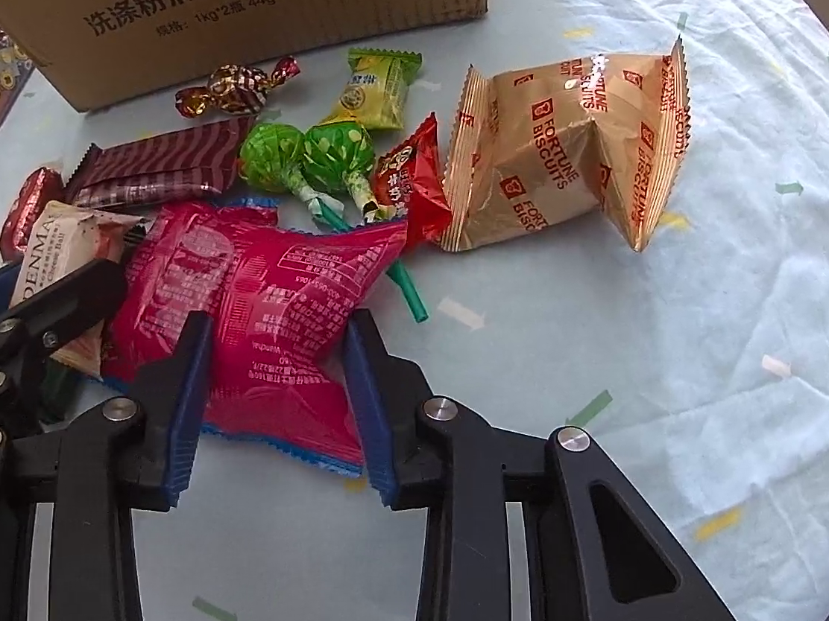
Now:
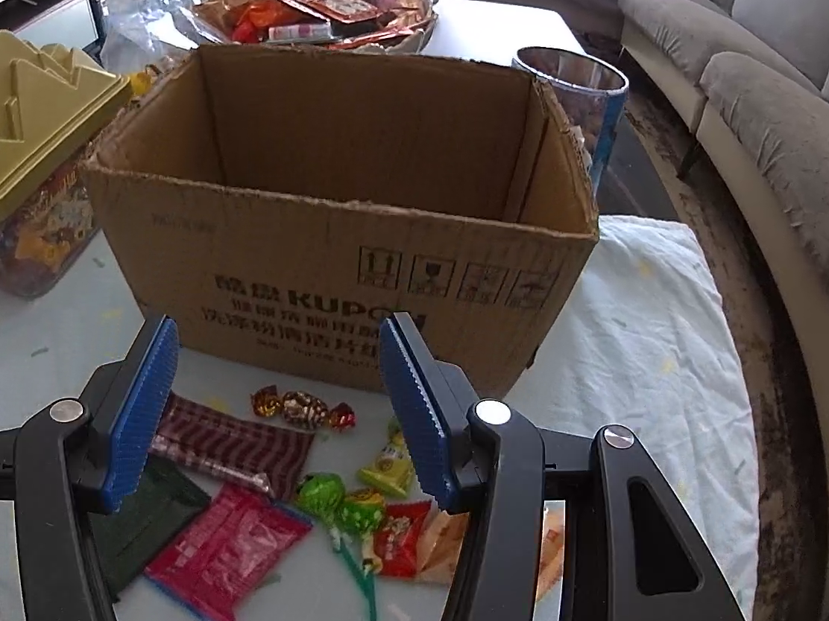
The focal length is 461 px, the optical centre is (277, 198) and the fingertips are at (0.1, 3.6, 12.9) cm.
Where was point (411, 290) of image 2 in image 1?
out of view
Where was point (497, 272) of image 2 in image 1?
out of view
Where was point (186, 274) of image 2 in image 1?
out of view
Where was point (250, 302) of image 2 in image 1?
out of view
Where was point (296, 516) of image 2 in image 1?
[253, 205]
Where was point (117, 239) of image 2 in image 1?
out of view
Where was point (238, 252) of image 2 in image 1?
out of view
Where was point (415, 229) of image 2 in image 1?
out of view
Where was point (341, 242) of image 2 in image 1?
out of view
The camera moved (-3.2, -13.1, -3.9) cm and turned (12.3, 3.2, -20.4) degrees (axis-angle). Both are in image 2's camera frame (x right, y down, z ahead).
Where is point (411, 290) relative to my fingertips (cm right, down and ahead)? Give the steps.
Match in image 1: out of view, so can't triangulate
Depth by eye ≈ 17.9 cm
Right of the camera ≈ 5.4 cm
Down from the camera ≈ 3.7 cm
Offset = (right, down, depth) - fingertips = (5.4, 3.7, 17.9) - (0.1, 3.6, 12.9) = (5.3, 0.1, 5.0) cm
Is that point where the fingertips would close? no
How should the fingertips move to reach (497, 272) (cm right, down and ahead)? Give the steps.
Match in image 1: out of view, so can't triangulate
Depth by eye ≈ 15.8 cm
Right of the camera ≈ 8.3 cm
Down from the camera ≈ 2.8 cm
Offset = (right, down, depth) - fingertips = (8.3, 2.8, 15.8) - (0.1, 3.6, 12.9) = (8.2, -0.8, 2.9) cm
Is that point where the fingertips would close? no
